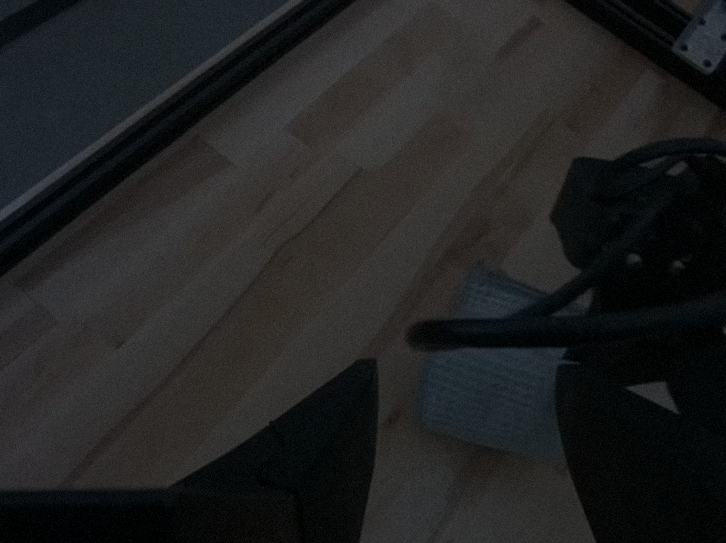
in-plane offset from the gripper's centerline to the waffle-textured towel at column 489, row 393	Right: 3.4 cm / down: 12.1 cm.
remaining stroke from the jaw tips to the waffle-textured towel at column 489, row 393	20.0 cm.
